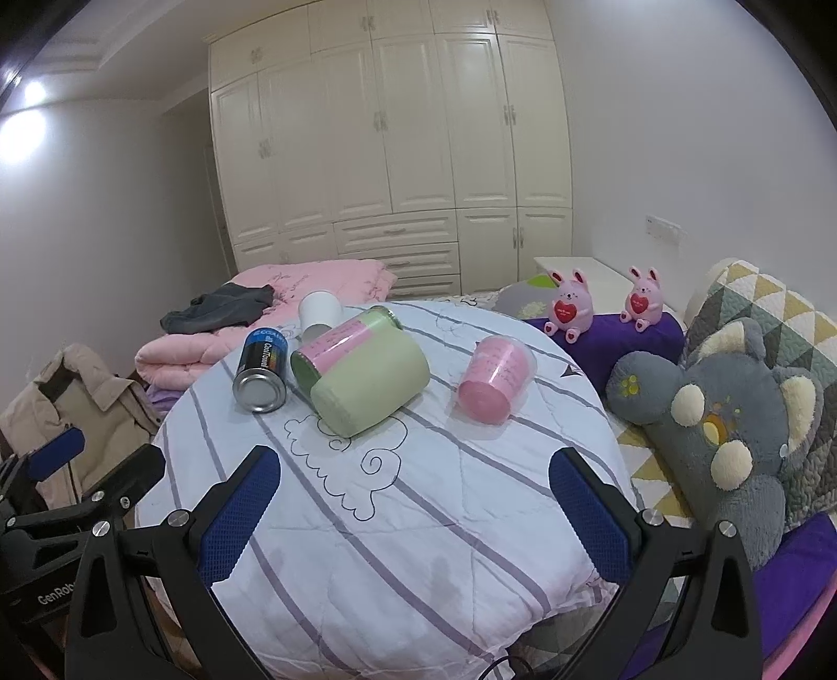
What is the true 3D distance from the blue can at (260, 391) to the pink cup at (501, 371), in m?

0.26 m

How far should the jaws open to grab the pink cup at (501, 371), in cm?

6 cm

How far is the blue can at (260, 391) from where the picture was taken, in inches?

13 in

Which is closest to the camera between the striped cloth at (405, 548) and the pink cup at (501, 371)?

The striped cloth

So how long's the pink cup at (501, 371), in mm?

86 mm

